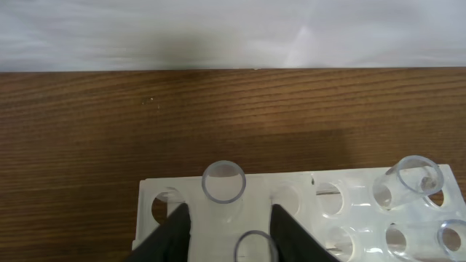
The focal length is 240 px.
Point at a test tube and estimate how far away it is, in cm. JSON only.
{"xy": [397, 183], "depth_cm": 11.7}
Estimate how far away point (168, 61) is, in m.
0.256
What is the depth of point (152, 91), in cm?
25.4
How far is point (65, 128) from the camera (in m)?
0.232
